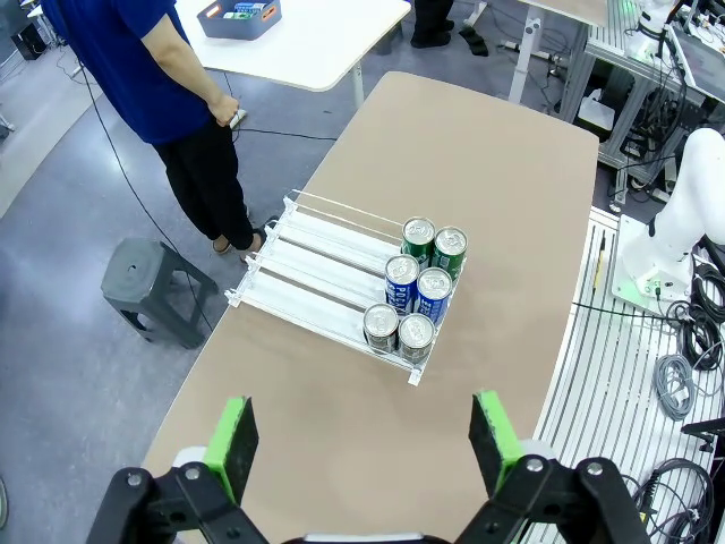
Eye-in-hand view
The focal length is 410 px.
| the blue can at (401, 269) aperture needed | 4.3 cm |
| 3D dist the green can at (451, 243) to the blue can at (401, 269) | 8.8 cm |
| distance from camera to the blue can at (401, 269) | 60.1 cm |
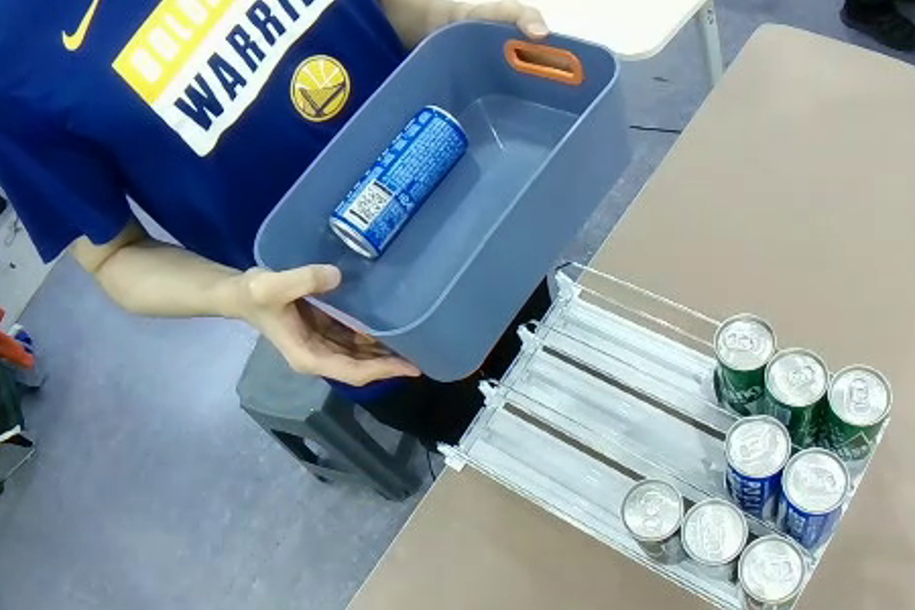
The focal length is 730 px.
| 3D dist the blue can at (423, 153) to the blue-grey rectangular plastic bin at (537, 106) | 11.4 cm |
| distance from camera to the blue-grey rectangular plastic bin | 60.7 cm |
